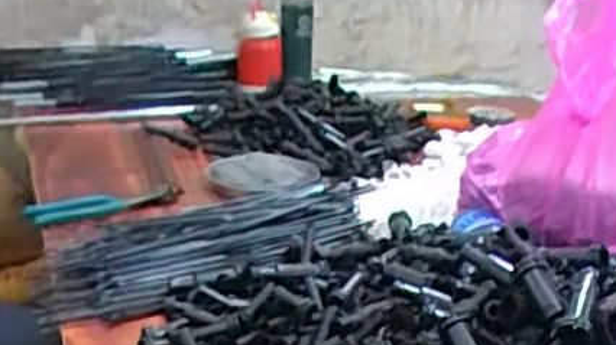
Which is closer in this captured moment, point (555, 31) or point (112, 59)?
point (555, 31)

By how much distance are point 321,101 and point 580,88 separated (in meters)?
0.544

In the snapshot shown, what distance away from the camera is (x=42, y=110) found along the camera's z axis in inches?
53.97

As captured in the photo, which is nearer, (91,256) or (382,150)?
(91,256)

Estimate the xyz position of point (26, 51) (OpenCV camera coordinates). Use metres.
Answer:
(-0.451, -0.195, 1.447)

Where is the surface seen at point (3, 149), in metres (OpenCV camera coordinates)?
(-0.476, -0.036, 1.410)

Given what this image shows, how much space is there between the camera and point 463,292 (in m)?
0.624

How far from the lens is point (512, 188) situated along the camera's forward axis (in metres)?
0.819

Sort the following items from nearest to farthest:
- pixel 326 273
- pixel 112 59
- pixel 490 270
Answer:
1. pixel 490 270
2. pixel 326 273
3. pixel 112 59

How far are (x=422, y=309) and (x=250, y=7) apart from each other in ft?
3.811

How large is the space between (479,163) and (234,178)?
33.9 centimetres

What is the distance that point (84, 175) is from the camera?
1.123 m

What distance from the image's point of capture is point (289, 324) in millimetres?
650

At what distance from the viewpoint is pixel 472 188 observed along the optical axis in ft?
2.804

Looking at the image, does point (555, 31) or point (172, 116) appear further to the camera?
point (172, 116)

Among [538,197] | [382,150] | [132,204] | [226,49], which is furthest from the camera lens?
[226,49]

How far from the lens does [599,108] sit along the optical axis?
751mm

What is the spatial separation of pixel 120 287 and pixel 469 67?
1222 mm

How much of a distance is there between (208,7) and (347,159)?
0.625m

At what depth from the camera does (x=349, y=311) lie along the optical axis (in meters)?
0.655

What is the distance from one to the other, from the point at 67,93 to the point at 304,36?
1.799 feet

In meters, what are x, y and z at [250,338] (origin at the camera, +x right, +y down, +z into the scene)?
(-0.043, 0.125, 0.652)

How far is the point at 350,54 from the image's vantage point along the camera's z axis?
1.925m
